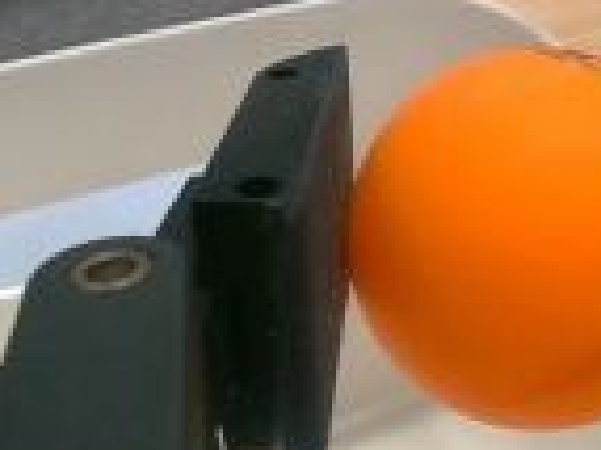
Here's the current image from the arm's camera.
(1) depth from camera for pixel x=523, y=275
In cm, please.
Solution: about 9.2 cm
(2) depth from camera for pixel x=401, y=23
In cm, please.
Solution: about 19.4 cm
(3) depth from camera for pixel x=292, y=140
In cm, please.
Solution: about 9.3 cm
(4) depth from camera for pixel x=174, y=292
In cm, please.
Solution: about 7.7 cm
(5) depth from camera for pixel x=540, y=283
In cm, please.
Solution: about 9.2 cm
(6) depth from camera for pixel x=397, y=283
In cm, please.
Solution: about 10.1 cm
